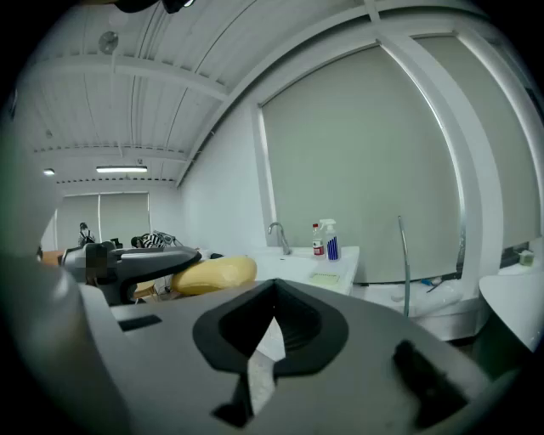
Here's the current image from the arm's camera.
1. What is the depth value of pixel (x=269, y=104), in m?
about 1.320 meters
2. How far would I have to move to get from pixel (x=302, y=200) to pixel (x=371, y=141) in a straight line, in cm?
about 72.8 centimeters
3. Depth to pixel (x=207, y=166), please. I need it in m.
about 2.175 meters
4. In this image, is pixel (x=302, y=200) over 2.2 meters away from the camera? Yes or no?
no
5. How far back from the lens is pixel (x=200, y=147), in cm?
about 244.8 centimeters
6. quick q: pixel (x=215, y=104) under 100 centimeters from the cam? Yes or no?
no
